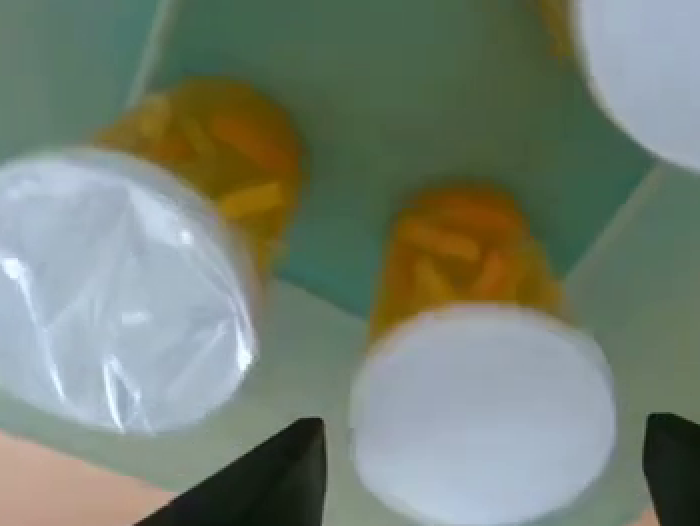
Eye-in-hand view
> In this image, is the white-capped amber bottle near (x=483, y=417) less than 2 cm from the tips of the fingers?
yep
